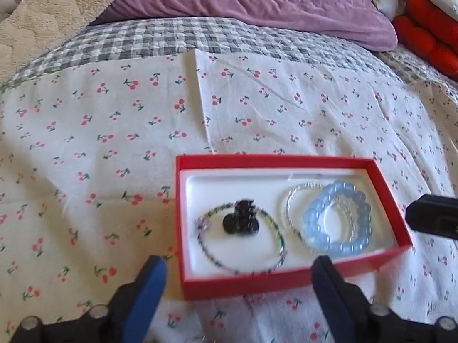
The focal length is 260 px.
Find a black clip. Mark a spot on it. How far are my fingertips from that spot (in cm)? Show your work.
Where the fingertips would meet: pixel (236, 262), depth: about 13.1 cm
Black clip: pixel (240, 219), depth: about 16.4 cm
Forward = object depth - fingertip depth = 16.4 - 13.1 = 3.3 cm
Right of the fingertips: about 0.2 cm
Down from the fingertips: about -2.0 cm
Distance = sqrt(forward^2 + right^2 + down^2) = sqrt(3.3^2 + 0.2^2 + (-2.0)^2) = 3.9 cm
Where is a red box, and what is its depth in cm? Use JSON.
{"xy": [273, 160], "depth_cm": 19.6}
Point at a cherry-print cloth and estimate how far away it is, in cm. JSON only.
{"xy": [82, 183], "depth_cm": 19.8}
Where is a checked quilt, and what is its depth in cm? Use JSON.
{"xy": [165, 38], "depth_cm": 31.1}
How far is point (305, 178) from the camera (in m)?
0.207
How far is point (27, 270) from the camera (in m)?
0.152
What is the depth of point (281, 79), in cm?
31.0
